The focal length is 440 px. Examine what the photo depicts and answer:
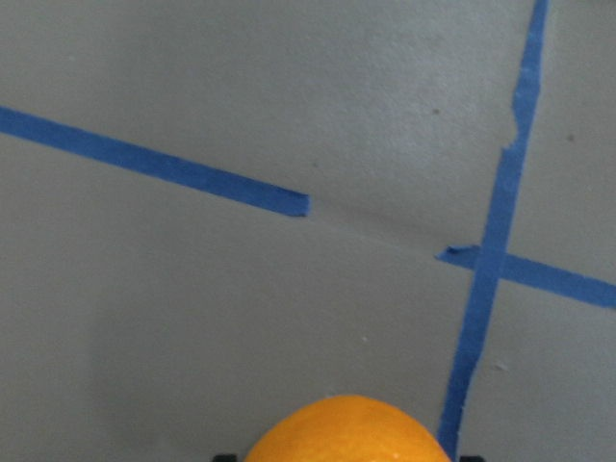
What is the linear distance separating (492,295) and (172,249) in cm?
12.3

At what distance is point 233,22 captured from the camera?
7.09 inches

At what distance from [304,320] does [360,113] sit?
0.084 m

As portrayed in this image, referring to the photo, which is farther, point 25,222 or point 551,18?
point 551,18

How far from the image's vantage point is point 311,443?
139 mm

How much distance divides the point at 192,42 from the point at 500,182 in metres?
0.135

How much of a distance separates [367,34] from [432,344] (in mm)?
126

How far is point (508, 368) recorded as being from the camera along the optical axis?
0.550ft

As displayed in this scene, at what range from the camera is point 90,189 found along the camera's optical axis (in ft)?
0.555

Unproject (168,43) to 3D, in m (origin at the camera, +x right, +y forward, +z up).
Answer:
(-0.056, 0.178, 0.074)

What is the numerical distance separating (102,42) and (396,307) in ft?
0.509

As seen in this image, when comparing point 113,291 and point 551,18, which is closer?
point 113,291

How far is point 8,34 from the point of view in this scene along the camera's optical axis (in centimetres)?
17.6

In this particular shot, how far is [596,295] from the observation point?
17.3 cm

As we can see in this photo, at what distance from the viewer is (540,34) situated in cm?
18.5

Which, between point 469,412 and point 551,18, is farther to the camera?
point 551,18

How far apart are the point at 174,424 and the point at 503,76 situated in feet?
0.610

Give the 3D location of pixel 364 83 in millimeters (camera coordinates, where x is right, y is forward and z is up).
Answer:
(22, 179, 59)

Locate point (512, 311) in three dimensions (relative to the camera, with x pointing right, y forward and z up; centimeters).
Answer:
(7.8, 17.0, -3.1)

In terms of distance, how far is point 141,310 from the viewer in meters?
0.164

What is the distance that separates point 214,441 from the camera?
15.9 cm
